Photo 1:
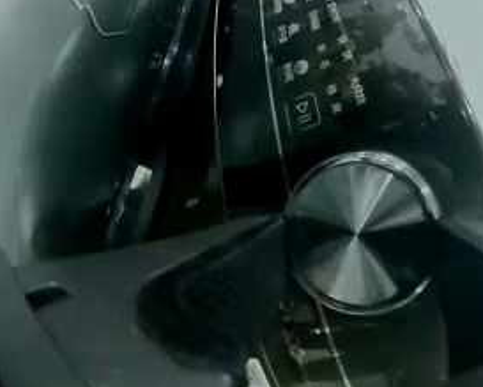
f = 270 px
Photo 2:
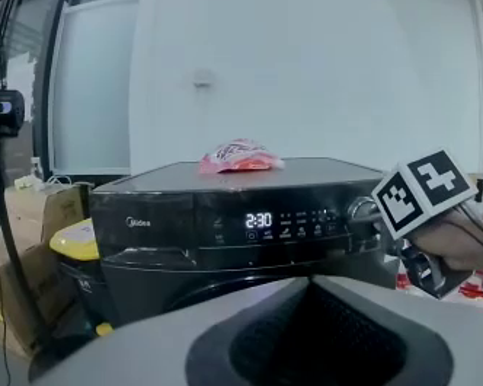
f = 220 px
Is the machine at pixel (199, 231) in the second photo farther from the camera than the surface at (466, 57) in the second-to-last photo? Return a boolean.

false

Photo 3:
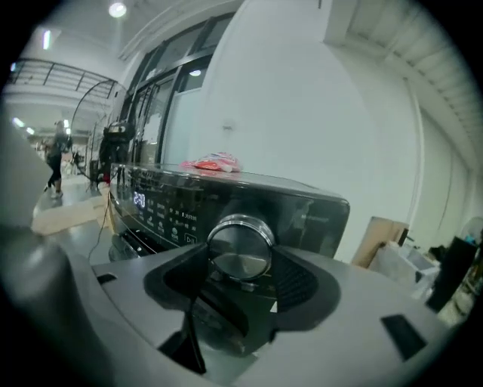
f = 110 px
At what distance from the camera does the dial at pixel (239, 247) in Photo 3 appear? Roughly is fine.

87 millimetres

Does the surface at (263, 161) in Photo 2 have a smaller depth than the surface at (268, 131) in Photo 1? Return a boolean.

false

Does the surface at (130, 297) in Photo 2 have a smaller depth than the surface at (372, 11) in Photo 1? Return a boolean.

false

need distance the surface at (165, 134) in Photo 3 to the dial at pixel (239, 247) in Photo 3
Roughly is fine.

2065 millimetres

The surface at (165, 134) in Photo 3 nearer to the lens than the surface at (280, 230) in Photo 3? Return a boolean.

false

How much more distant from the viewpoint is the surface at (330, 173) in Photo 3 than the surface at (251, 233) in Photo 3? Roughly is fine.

589 millimetres

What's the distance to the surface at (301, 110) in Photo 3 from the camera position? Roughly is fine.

667 millimetres

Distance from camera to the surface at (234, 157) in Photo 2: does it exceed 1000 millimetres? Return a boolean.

false

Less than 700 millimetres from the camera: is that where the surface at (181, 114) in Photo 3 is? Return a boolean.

false

